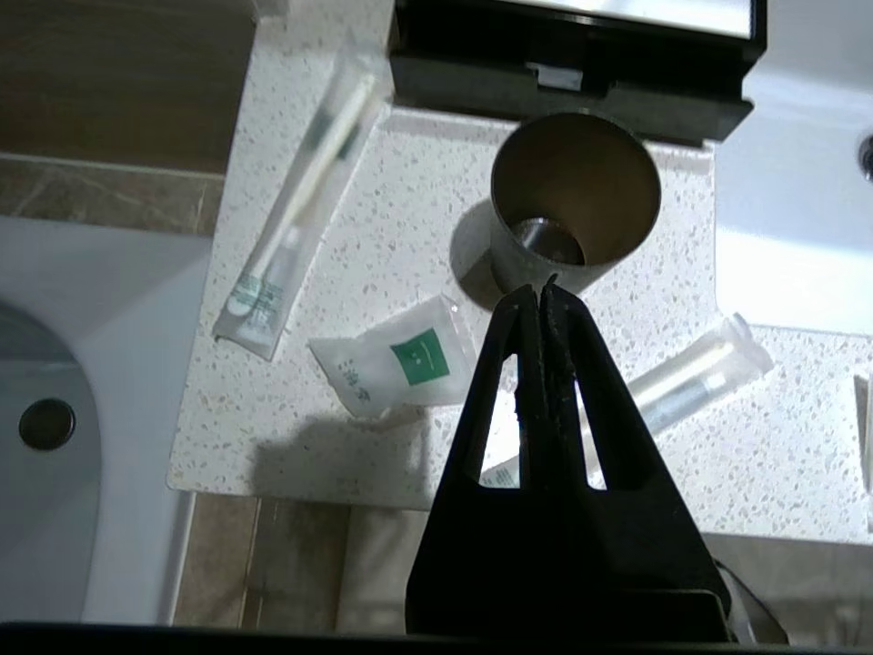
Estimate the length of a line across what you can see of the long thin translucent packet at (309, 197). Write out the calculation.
Physical size ≈ 20.6 cm
Opposite edges: (242, 346), (375, 53)
Size in the image = √((375 − 242)² + (346 − 53)²) = 322 px
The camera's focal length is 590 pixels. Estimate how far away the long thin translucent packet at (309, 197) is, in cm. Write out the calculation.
Distance from the camera = focal length × physical size ÷ size in the image = 590 × 20.6 ÷ 322 = 37.7 cm
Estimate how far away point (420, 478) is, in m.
0.341
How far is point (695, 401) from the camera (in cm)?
34.9
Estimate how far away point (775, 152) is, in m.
0.557
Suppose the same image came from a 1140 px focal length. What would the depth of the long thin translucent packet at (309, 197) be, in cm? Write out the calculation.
Distance from the camera = focal length × physical size ÷ size in the image = 1140 × 20.6 ÷ 322 = 72.9 cm
